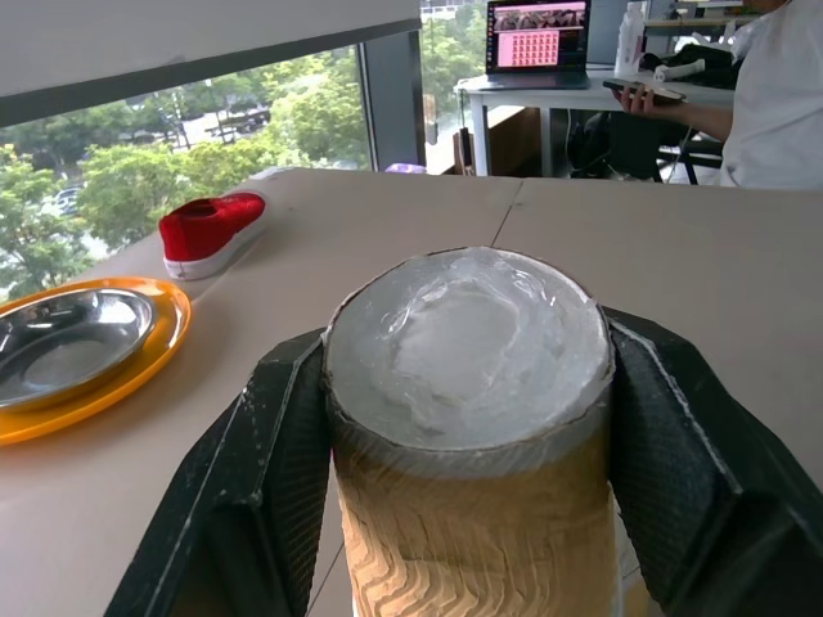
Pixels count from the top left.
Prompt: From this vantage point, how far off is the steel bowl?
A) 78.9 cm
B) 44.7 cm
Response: B

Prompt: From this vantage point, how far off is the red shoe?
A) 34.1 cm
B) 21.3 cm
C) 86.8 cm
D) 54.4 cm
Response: D

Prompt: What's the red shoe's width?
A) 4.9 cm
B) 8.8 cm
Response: B

